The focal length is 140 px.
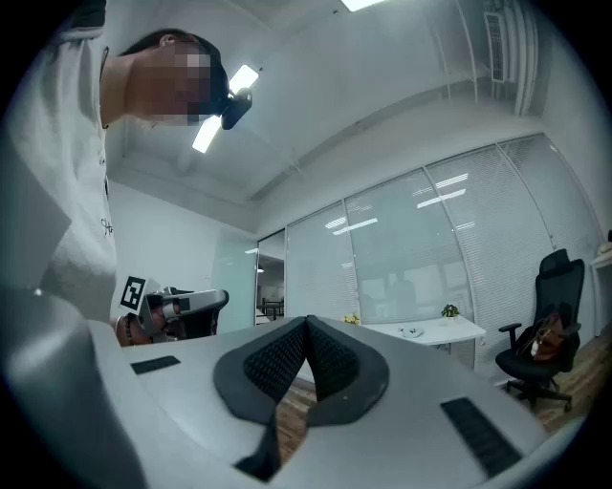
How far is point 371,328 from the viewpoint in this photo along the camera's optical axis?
1.123 metres

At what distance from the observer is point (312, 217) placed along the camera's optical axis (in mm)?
2161

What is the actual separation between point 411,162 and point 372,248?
116.5 centimetres

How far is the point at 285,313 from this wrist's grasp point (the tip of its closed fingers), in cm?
210.6

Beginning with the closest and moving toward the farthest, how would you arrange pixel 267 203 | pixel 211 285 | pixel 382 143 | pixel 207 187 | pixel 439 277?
pixel 439 277 < pixel 382 143 < pixel 211 285 < pixel 207 187 < pixel 267 203

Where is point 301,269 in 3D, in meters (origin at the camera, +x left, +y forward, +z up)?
(0.076, 2.008, -0.341)

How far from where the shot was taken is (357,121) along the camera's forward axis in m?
1.803

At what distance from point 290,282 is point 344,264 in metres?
0.877

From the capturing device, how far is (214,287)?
6.728ft

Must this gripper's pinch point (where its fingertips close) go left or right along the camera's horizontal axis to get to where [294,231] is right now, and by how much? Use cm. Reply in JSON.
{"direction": "left", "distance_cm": 20.5}

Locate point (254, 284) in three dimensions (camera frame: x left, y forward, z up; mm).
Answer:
(1003, 2634, -741)

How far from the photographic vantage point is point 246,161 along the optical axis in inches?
93.28

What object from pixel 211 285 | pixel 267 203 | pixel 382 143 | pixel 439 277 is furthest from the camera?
pixel 267 203

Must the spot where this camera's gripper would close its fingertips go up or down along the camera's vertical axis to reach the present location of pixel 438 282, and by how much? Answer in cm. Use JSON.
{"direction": "down", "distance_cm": 27.2}

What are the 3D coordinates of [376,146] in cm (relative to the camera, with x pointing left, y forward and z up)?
(-99.6, 172.7, 143.0)

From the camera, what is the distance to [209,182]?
2460 millimetres

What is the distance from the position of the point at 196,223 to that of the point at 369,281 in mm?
2697

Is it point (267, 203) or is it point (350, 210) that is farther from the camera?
point (267, 203)

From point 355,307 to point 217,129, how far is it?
2503 millimetres

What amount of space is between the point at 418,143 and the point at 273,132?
205.7cm

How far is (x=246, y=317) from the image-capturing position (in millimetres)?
2306

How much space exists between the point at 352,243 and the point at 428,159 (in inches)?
54.44

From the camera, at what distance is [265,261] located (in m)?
2.785

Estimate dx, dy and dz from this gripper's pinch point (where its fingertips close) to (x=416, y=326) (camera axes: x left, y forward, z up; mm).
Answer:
(-869, 786, -584)

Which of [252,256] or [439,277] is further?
[252,256]

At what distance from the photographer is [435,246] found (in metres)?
1.082

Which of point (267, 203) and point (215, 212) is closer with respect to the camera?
point (215, 212)
